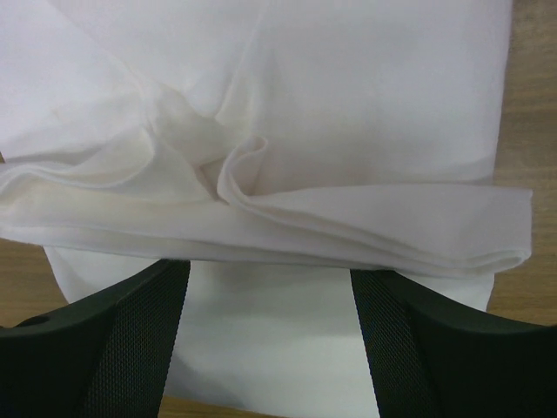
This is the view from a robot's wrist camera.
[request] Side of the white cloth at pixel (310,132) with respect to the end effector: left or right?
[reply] right
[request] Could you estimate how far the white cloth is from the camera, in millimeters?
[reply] 139 mm
